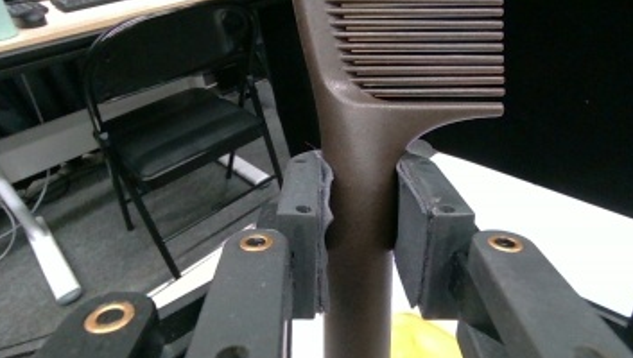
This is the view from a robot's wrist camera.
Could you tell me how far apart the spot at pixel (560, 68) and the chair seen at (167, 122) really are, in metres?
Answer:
1.073 metres
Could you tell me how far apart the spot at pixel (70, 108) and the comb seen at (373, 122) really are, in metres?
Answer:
1.847 metres
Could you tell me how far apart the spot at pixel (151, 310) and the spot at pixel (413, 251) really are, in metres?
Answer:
0.055 metres
